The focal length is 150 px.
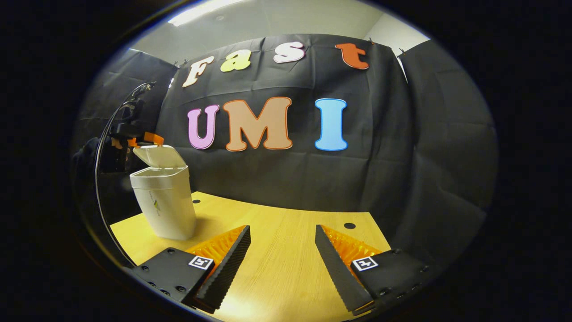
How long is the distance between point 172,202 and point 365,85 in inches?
37.20

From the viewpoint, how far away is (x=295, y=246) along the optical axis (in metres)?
0.436

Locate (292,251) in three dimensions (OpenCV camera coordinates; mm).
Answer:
(38, 276, 413)

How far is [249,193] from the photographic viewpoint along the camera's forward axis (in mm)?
771

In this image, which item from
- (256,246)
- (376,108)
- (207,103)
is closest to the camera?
(256,246)

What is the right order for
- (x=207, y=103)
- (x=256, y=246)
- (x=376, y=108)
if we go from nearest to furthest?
(x=256, y=246)
(x=376, y=108)
(x=207, y=103)

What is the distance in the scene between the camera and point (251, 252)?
39.6cm

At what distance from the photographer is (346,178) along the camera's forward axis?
625 millimetres

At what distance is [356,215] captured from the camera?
0.616 m

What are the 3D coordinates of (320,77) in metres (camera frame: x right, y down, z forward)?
(0.186, -0.524, 0.534)

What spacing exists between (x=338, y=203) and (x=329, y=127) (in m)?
0.405

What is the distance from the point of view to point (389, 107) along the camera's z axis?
489 mm

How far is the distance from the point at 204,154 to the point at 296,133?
0.552m

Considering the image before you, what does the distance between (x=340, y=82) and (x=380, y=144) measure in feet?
1.228

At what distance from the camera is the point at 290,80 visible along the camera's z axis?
1.873 feet

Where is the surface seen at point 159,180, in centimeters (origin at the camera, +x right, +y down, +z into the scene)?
(-33.9, 1.9, 30.4)

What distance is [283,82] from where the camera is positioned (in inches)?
22.86

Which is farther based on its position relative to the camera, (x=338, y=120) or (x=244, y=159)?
(x=244, y=159)

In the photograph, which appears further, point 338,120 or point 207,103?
point 207,103

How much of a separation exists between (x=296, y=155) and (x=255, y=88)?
44.8 centimetres

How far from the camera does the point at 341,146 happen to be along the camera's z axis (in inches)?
23.49

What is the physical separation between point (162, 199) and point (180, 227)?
0.126m

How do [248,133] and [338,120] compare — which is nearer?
[338,120]
